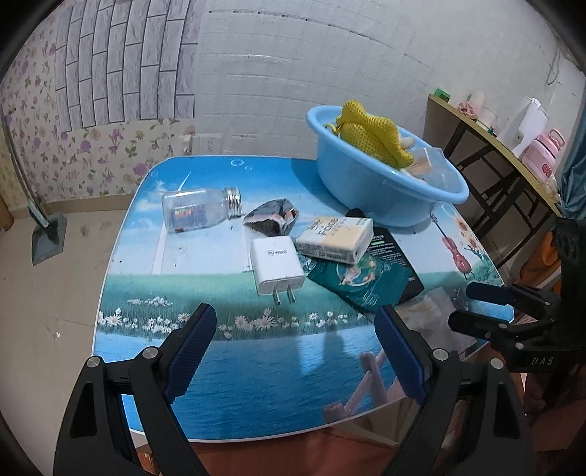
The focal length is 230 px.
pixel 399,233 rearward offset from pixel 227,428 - 17.4 centimeters
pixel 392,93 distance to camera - 65.4 centimeters
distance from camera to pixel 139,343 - 13.5 centimeters
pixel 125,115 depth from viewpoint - 54.1 centimeters
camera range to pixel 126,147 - 63.9 centimeters
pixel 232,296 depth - 18.2 centimeters
